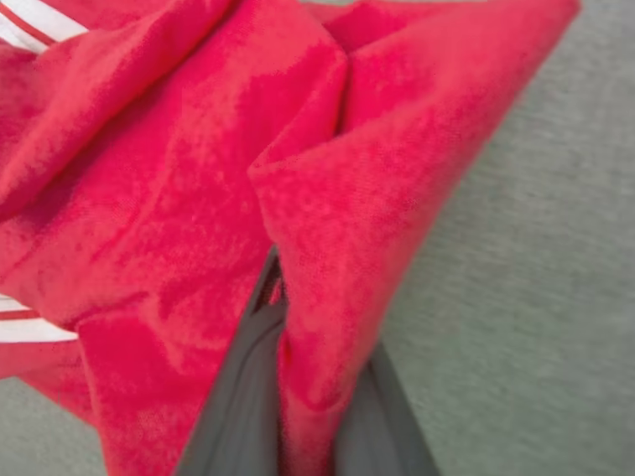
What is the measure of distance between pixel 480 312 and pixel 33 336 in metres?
0.159

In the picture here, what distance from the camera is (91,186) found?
5.17 inches

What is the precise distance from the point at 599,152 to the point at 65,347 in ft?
0.613

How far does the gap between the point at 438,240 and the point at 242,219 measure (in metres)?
0.060

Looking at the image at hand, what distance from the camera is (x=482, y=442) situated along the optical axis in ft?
0.410

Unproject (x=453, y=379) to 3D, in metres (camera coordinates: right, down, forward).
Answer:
(0.041, 0.043, 0.126)

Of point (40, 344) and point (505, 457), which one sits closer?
point (505, 457)

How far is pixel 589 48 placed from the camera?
121 millimetres

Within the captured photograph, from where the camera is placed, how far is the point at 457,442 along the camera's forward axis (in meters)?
0.126

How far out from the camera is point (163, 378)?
0.126m

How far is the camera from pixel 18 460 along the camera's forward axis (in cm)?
17.3

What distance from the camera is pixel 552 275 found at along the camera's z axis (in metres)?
0.121

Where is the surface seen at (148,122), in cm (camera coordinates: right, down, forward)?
(-5.5, -3.8, 12.9)

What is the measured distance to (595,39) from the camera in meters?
0.121

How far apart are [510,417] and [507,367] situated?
15 millimetres
